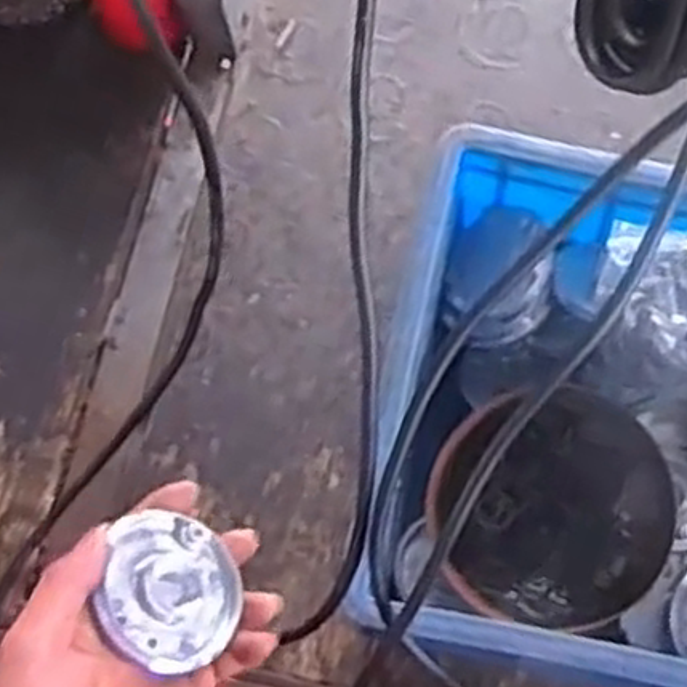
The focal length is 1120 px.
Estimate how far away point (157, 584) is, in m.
0.513
